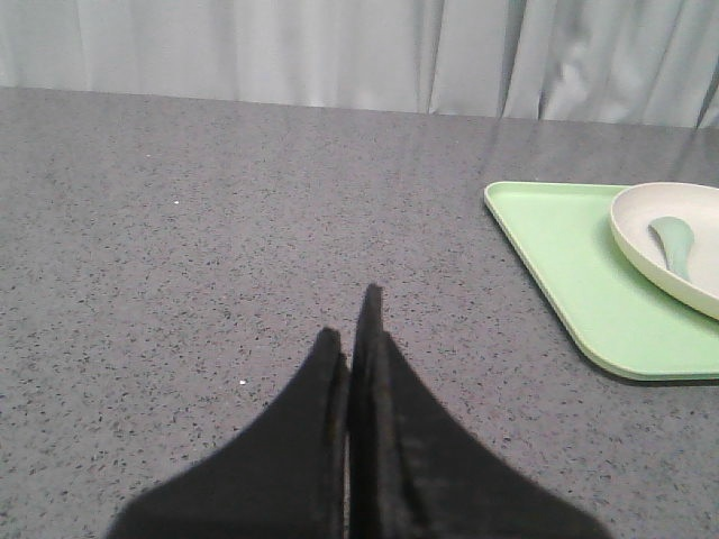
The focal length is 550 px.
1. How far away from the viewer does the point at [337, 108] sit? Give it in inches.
29.5
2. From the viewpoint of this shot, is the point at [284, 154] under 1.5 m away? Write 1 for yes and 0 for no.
1
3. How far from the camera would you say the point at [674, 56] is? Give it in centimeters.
76.7
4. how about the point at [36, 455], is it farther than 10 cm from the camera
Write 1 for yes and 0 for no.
1
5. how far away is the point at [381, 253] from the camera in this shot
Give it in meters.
0.454
